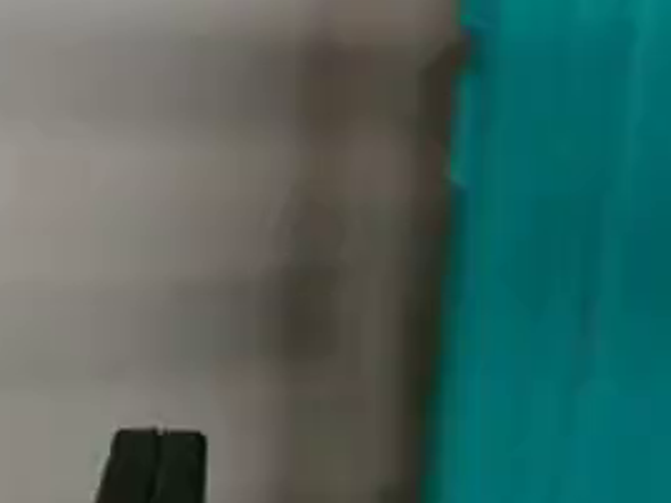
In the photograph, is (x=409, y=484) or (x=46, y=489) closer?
(x=46, y=489)

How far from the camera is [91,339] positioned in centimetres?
30.5

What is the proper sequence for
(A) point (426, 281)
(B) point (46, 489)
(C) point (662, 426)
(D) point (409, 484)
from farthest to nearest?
(D) point (409, 484) > (A) point (426, 281) > (B) point (46, 489) > (C) point (662, 426)

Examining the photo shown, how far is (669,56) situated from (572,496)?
0.386 ft

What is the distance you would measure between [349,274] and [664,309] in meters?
0.124

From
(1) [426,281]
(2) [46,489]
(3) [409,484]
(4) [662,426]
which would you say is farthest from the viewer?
(3) [409,484]

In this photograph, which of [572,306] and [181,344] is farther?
[181,344]

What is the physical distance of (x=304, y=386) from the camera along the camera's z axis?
0.348 meters

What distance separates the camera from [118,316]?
1.008ft

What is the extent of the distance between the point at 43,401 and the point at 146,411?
0.115 feet

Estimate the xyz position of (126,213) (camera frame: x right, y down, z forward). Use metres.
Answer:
(-0.065, -0.012, 0.298)

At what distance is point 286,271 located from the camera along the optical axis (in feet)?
1.084

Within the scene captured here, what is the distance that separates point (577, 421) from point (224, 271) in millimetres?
119

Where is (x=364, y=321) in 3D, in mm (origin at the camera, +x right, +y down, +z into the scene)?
(9, 24, 351)

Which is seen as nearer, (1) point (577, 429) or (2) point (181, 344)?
(1) point (577, 429)

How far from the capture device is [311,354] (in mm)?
345

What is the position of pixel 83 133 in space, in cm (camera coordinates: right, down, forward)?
(-7.6, -3.5, 28.4)

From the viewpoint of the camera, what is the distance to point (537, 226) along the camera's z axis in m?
0.264

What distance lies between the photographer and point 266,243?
0.324m

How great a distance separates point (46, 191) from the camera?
284mm

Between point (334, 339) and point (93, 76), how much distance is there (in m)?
0.128

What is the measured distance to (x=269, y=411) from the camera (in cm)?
34.4

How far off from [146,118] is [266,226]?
5.6cm
